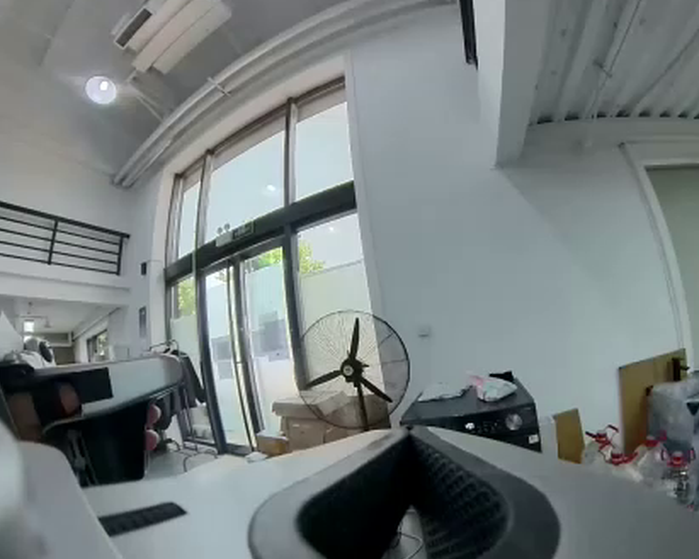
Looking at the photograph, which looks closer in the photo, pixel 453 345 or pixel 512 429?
pixel 512 429

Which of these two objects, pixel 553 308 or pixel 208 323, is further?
pixel 208 323

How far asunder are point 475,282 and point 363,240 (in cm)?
91.4

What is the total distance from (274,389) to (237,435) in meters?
0.966

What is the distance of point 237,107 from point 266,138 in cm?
65.7

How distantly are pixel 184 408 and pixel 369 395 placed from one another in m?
2.675

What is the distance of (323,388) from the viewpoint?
158.4cm

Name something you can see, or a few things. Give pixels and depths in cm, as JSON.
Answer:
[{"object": "standing fan", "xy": [354, 371], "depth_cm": 157.0}, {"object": "dark box", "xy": [480, 410], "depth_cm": 82.1}]

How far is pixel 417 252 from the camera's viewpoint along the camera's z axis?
1.788 meters

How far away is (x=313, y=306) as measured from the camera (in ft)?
8.200

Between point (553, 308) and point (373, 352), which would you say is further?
point (373, 352)

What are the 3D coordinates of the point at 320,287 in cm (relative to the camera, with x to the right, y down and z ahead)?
(-27.8, 7.9, 249.3)

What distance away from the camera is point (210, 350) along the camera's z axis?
3.208m

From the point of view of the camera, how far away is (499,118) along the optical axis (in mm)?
1164

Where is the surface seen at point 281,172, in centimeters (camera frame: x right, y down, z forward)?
(-83.0, -126.3, 302.4)

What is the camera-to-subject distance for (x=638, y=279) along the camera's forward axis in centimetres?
101.0

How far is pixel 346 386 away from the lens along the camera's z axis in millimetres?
1600

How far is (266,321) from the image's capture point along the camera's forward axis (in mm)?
2770
